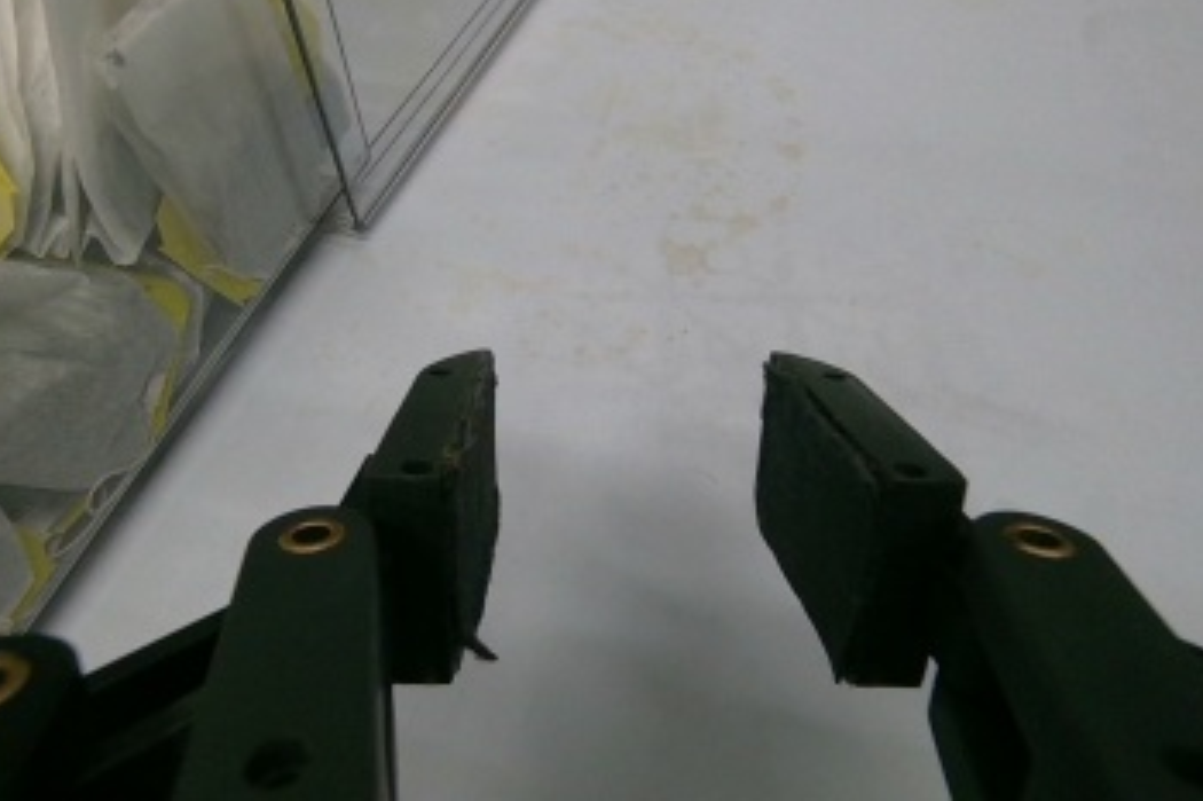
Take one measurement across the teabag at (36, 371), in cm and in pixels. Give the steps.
True size ≈ 3.5 cm
Opposite edges: (16, 484), (57, 264)
Apparent size = √((57 − 16)² + (484 − 264)²) = 224 px
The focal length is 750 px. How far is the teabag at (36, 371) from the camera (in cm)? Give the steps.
Depth = focal length × true size / apparent size = 750 × 3.5 / 224 = 11.7 cm
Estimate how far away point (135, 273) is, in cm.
13.1
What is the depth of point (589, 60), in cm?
22.6
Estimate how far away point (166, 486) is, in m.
0.14
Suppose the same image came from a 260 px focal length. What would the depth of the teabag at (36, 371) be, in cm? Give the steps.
Depth = focal length × true size / apparent size = 260 × 3.5 / 224 = 4.1 cm
